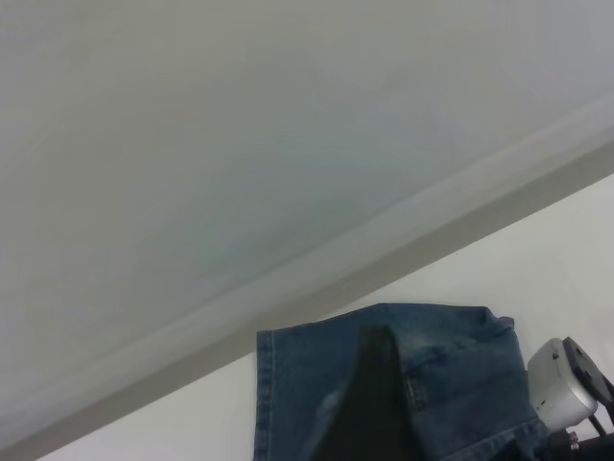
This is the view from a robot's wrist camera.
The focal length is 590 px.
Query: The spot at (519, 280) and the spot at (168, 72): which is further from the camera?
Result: spot at (519, 280)
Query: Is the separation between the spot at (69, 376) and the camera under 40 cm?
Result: no
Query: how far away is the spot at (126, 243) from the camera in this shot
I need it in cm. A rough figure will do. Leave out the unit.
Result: 47
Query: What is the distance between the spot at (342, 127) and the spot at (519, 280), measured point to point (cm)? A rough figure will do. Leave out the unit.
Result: 26
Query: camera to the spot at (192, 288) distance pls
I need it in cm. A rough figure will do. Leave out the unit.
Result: 58
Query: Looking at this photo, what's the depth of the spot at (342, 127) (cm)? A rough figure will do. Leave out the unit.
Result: 48
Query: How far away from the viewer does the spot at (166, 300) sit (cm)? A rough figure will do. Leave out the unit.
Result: 57
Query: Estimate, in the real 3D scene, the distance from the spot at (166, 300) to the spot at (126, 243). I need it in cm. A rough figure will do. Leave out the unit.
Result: 11
